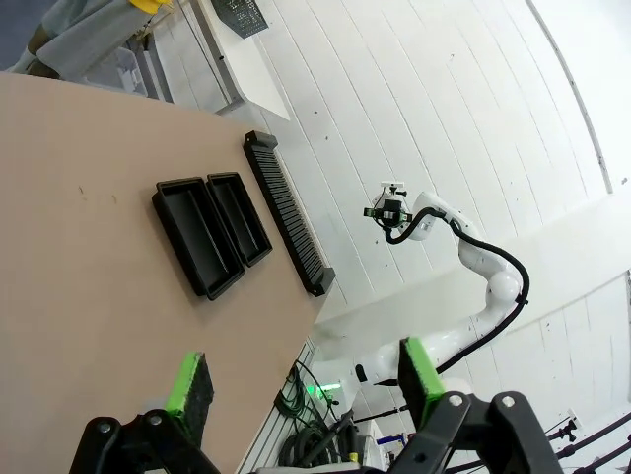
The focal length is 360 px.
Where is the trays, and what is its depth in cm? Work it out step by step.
Pixel: (209, 232)
Opposite edges: (173, 181), (224, 291)
Span in pixels = √((224 − 173)² + (291 − 181)²) = 121 px
True span ≈ 18.9 cm
Distance = focal length × true span ÷ span in pixels = 360 × 18.9 ÷ 121 = 56.2 cm
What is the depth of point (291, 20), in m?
1.935
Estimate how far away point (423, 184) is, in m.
1.954
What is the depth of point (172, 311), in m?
0.449
